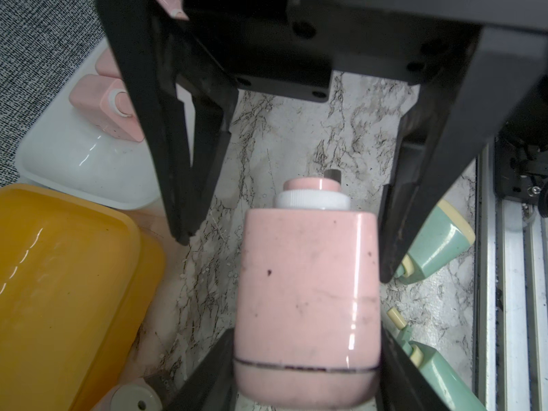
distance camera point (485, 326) About 8 inches from the camera.
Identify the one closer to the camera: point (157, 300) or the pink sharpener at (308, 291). I'd say the pink sharpener at (308, 291).
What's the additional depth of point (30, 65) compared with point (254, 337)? Something like 16 inches.
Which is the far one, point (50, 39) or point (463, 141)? It would be point (50, 39).
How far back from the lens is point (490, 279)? 9 inches from the camera.
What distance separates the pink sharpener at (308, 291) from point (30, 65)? They're about 26 inches apart.
